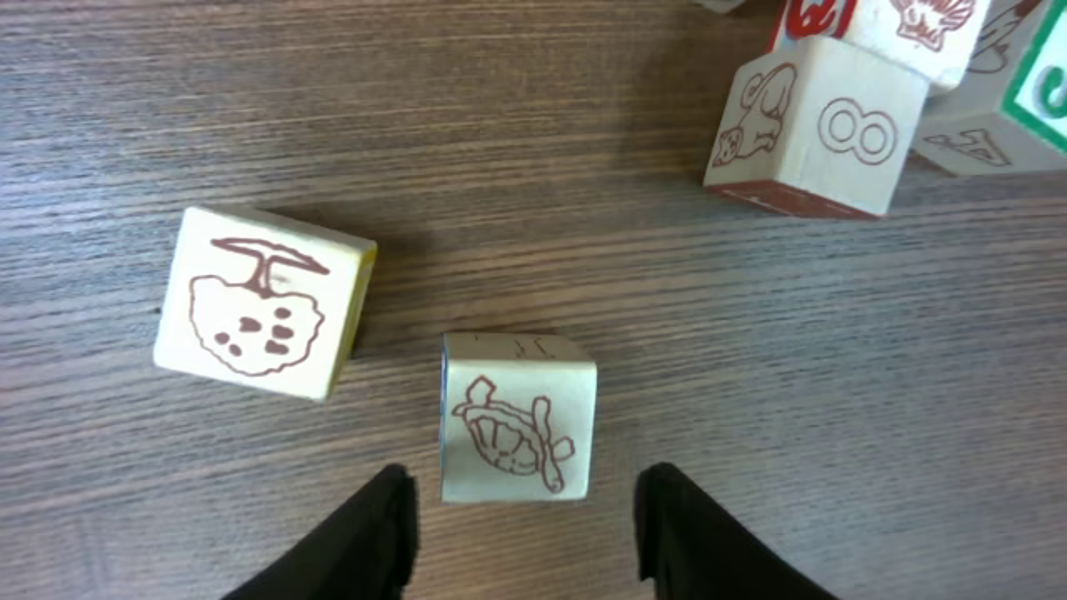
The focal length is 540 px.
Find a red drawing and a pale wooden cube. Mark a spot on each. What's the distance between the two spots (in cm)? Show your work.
Red drawing: at (257, 324), depth: about 9.8 cm
Pale wooden cube: at (517, 377), depth: about 10.9 cm
Difference across the image: about 4.8 cm
Depth difference = 10.9 - 9.8 = 1.1 cm
Distance = sqrt(difference across the image^2 + depth difference^2) = sqrt(4.8^2 + 1.1^2) = 4.9 cm
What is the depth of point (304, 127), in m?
0.122
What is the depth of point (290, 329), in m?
0.099
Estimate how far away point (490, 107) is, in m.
0.128
